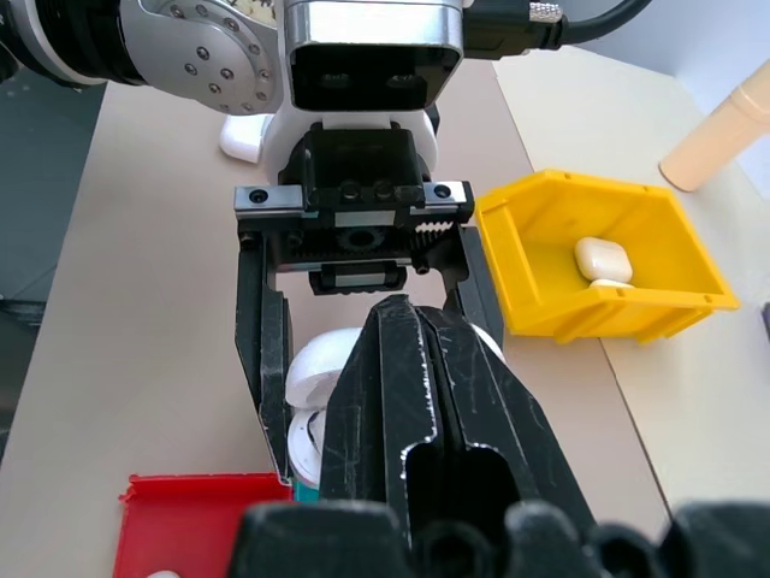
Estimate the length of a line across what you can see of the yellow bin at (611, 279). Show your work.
Real size ≈ 13.1 cm
Endpoints: (582, 176), (628, 335)
Size in pixels = √((628 - 582)² + (335 - 176)²) = 166 px
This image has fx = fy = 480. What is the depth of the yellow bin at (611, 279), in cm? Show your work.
Distance from the camera = focal length × real size / size in pixels = 480 × 13.1 / 166 = 37.9 cm
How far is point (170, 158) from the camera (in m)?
0.340
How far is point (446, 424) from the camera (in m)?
0.063
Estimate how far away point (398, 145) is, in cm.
15.1
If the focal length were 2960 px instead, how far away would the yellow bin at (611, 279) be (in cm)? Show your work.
Distance from the camera = focal length × real size / size in pixels = 2960 × 13.1 / 166 = 233.6 cm
